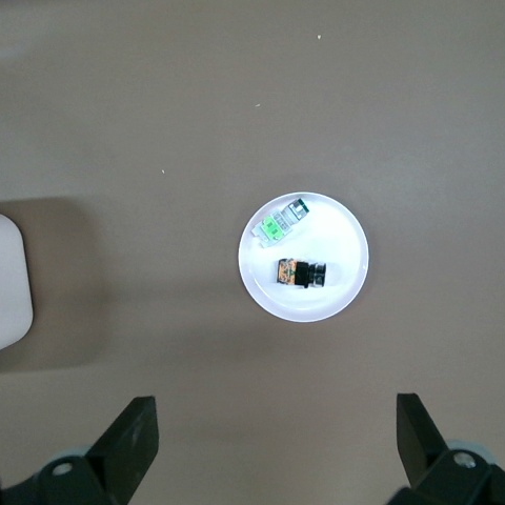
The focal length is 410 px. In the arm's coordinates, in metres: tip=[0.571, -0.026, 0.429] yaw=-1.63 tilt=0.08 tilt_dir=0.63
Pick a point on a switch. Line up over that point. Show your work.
Switch: at (301, 274)
Spot straight below the gripper: (307, 281)
Error right in the picture ≈ -0.009 m
Error up in the picture ≈ 0.011 m
Picture right, in the arm's axes = (cos(yaw), sin(yaw)) = (cos(-1.63), sin(-1.63)) = (-0.059, -0.998)
Picture up, in the arm's axes = (-sin(yaw), cos(yaw)) = (0.998, -0.059)
Move = error right · picture right + error up · picture up = -0.009 · (-0.059, -0.998) + 0.011 · (0.998, -0.059) = (0.012, 0.008) m
Goal = tip + move = (0.571, -0.026) + (0.012, 0.008) = (0.583, -0.018) m
Length of the move = √(0.012² + 0.008²) = 0.014 m
Lined up to begin with (within 0.02 m)? 0.014 < 0.02, so yes
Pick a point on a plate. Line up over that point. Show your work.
Plate: at (331, 233)
Spot straight below the gripper: (307, 281)
Error right in the picture ≈ 0.035 m
Error up in the picture ≈ 0.066 m
Picture right, in the arm's axes = (cos(yaw), sin(yaw)) = (cos(-1.63), sin(-1.63)) = (-0.059, -0.998)
Picture up, in the arm's axes = (-sin(yaw), cos(yaw)) = (0.998, -0.059)
Move = error right · picture right + error up · picture up = 0.035 · (-0.059, -0.998) + 0.066 · (0.998, -0.059) = (0.064, -0.039) m
Goal = tip + move = (0.571, -0.026) + (0.064, -0.039) = (0.635, -0.065) m
Length of the move = √(0.064² + (-0.039)²) = 0.075 m
Lined up to begin with (within 0.02 m)? 0.075 ≥ 0.02, so no
